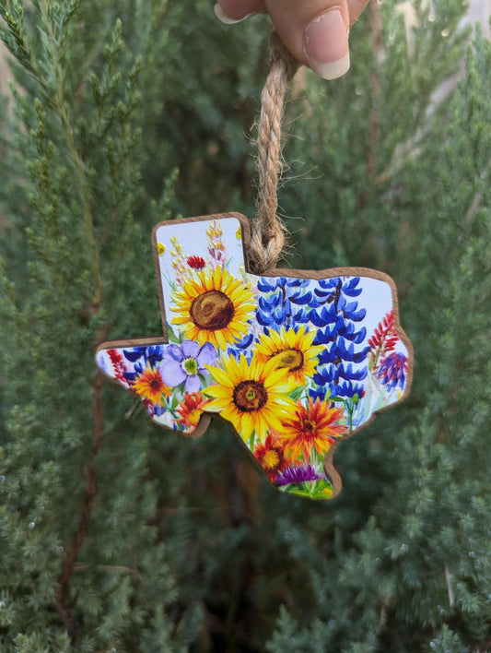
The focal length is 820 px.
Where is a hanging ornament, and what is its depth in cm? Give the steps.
Position in the image: (266, 336)
Endpoints: (274, 37), (314, 498)
Size in pixels = sqrt((314 - 274)^2 + (498 - 37)^2) = 463 px
Actual size ≈ 13.1 cm
Distance from the camera = focal length * actual size / size in pixels = 820 * 13.1 / 463 = 23.2 cm
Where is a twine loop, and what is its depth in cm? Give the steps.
Position in the image: (270, 160)
Endpoints: (263, 272), (275, 32)
Size in pixels = sqrt((275 - 263)^2 + (272 - 32)^2) = 240 px
Actual size ≈ 6.6 cm
Distance from the camera = focal length * actual size / size in pixels = 820 * 6.6 / 240 = 22.6 cm
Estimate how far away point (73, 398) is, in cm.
27.2
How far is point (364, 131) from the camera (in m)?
0.313
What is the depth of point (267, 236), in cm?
23.1
